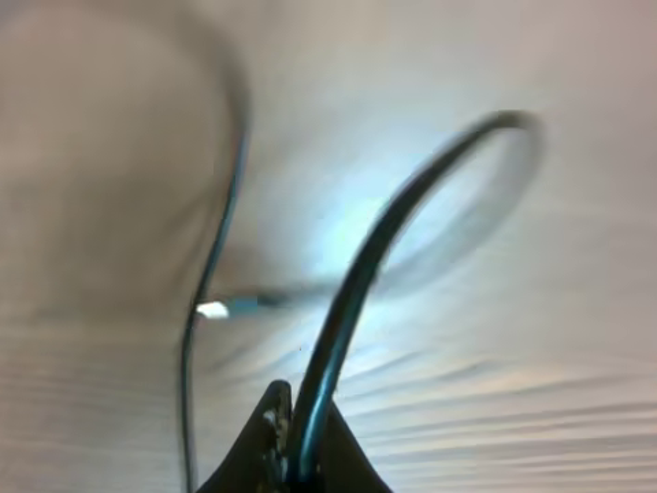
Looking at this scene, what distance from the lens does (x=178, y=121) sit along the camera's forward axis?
0.840 ft

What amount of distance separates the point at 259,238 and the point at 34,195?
0.433ft

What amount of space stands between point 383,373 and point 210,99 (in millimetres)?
198

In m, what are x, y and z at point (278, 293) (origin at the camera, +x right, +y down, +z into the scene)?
(-0.031, 0.029, 0.269)

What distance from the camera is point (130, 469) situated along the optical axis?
26.1 centimetres

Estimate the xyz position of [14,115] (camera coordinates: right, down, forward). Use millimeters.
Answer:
(-180, -75, 242)

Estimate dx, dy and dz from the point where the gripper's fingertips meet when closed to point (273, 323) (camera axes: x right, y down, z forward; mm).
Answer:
(-28, 13, 175)

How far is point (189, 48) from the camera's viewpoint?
0.836 ft

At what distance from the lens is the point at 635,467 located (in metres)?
0.31

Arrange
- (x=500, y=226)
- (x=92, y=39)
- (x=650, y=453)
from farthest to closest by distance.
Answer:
(x=650, y=453) → (x=500, y=226) → (x=92, y=39)

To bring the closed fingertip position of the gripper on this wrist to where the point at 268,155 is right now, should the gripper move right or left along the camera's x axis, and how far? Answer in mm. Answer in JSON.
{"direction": "left", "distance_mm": 29}

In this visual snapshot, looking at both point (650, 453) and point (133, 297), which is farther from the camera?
point (650, 453)

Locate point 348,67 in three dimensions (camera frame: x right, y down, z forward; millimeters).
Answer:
(12, -108, 269)

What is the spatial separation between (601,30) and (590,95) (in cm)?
4.1

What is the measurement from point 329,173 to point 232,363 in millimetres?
130

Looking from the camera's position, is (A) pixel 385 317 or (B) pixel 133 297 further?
(A) pixel 385 317

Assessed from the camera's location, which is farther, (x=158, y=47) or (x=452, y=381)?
(x=452, y=381)

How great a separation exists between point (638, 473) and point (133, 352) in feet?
1.13

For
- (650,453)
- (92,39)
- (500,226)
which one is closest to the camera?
(92,39)

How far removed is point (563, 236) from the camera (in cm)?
29.5

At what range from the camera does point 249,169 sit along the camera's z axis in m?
0.26

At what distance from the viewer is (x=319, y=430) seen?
2.83 inches

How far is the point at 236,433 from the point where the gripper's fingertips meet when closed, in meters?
0.20

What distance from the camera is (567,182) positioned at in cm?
29.4

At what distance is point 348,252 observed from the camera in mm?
275

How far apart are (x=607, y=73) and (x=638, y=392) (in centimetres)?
21.2

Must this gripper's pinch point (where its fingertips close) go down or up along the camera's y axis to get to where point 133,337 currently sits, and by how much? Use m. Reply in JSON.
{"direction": "down", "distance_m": 0.020}
